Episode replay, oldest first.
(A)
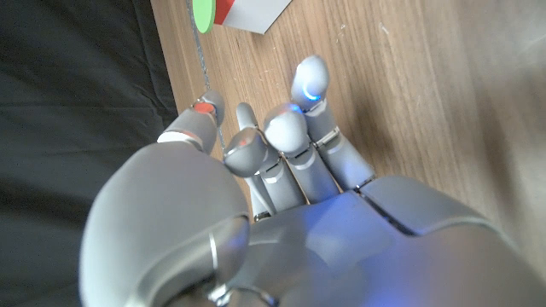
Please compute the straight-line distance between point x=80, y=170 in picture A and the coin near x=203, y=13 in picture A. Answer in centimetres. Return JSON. {"estimate_cm": 51.0}
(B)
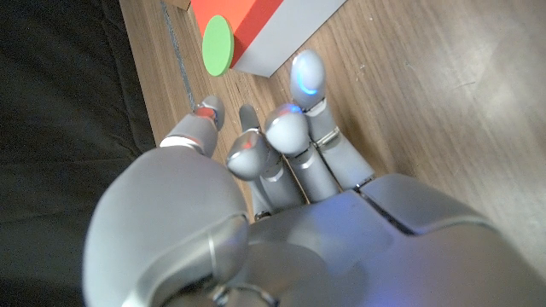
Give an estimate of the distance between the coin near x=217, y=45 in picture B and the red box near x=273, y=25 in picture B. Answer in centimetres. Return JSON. {"estimate_cm": 5.2}
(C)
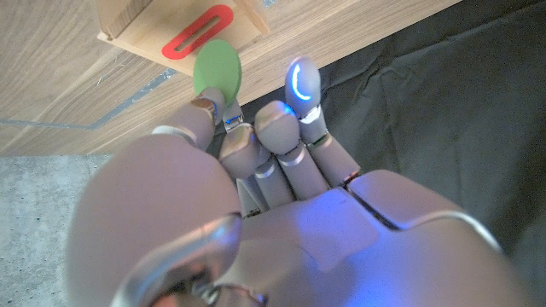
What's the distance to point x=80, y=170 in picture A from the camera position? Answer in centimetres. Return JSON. {"estimate_cm": 46.3}
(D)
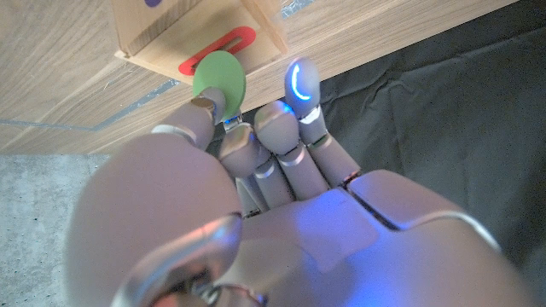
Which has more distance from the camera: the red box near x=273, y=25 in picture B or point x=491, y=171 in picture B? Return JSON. {"estimate": "red box near x=273, y=25 in picture B"}
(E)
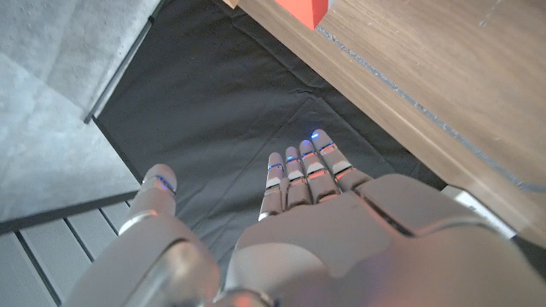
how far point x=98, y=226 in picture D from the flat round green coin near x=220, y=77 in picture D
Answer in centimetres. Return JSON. {"estimate_cm": 9.9}
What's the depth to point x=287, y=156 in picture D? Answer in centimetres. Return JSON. {"estimate_cm": 9.3}
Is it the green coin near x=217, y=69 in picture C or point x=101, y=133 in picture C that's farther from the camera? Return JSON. {"estimate": "point x=101, y=133 in picture C"}
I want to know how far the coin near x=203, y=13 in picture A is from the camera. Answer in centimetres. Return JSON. {"estimate_cm": 18.2}
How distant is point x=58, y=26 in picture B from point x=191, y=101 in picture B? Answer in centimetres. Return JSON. {"estimate_cm": 45.9}
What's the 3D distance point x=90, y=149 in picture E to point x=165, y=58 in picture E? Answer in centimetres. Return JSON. {"estimate_cm": 79.2}
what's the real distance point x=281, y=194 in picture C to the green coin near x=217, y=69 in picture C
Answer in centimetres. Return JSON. {"estimate_cm": 8.4}
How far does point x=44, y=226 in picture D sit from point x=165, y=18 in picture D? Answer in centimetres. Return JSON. {"estimate_cm": 66.1}
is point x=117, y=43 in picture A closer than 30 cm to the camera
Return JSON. {"estimate": false}
